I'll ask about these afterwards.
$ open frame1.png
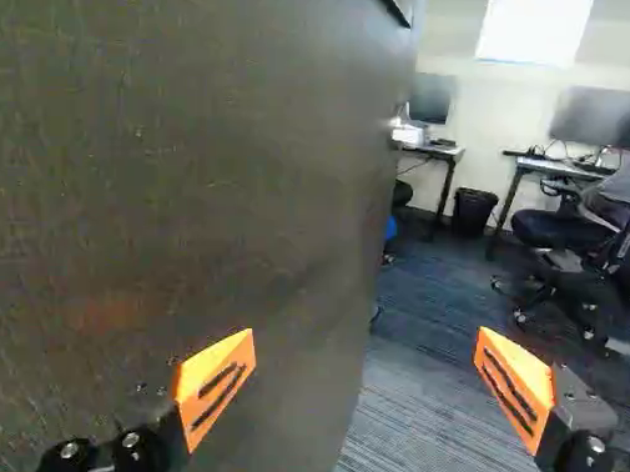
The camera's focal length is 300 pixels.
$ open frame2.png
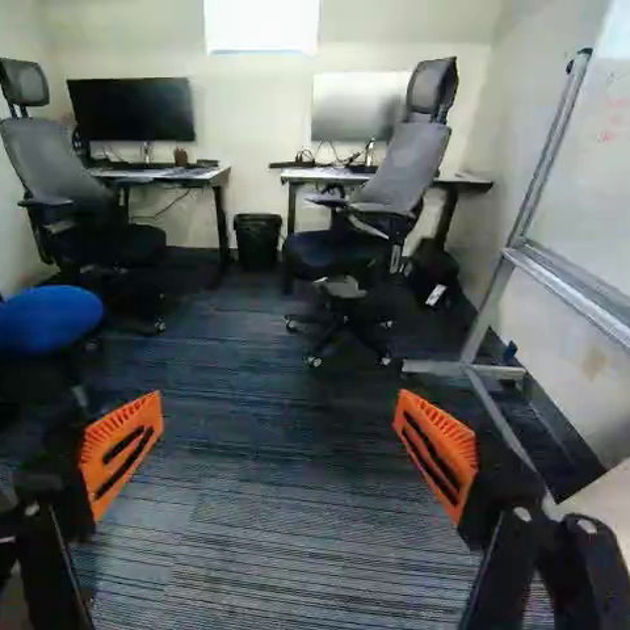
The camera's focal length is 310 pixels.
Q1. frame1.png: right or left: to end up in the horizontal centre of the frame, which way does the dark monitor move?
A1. left

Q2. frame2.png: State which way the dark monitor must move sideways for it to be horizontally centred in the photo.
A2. right

